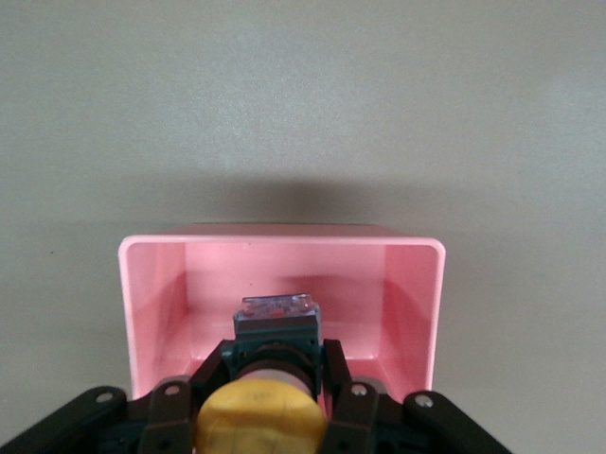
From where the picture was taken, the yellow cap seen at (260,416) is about 0.10 metres away.
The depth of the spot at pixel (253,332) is 0.14 metres.
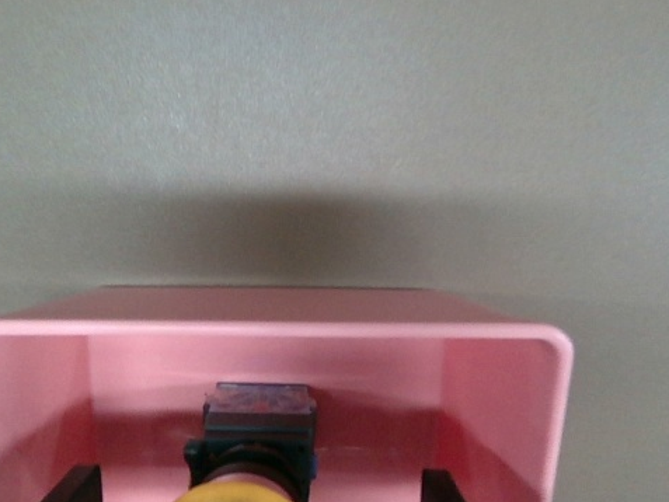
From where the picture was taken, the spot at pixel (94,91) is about 0.17 metres away.
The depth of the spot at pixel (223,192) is 0.18 metres.
